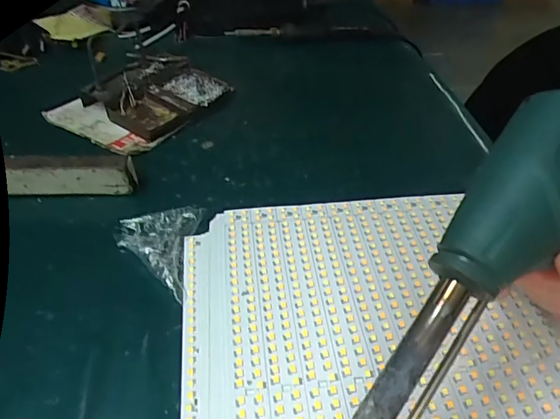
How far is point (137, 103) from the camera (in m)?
0.45
